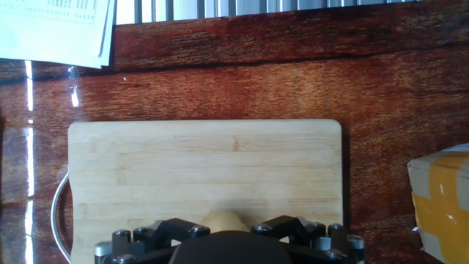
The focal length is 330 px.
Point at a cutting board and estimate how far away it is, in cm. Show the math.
Pixel: (158, 169)
Edge pixels: (72, 193), (340, 186)
Apparent size = sqrt((340 - 72)**2 + (193 - 186)**2) = 268 px
Real size ~ 32.8 cm
Depth = focal length * real size / apparent size = 330 * 32.8 / 268 = 40.4 cm
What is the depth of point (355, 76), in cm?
42.7
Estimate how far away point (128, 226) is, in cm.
40.4
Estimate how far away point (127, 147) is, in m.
0.405
